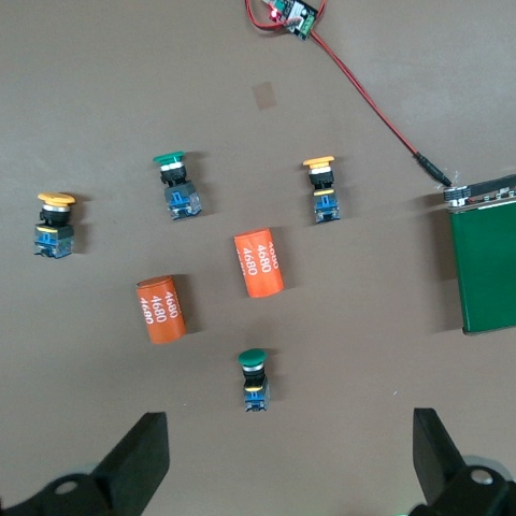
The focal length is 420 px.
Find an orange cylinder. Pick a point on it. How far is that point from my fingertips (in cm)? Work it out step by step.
Where the fingertips would meet: at (293, 420), depth ≈ 16.4 cm
Orange cylinder: at (157, 292), depth ≈ 52.3 cm
Forward = object depth - fingertip depth = 52.3 - 16.4 = 35.9 cm
Right of the fingertips ≈ -19.4 cm
Down from the fingertips ≈ -2.4 cm
Total distance = √(forward² + right² + down²) = √(35.9² + (-19.4)² + (-2.4)²) = 40.9 cm
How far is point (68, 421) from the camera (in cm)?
60.5
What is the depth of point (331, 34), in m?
0.495
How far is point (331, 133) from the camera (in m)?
0.521
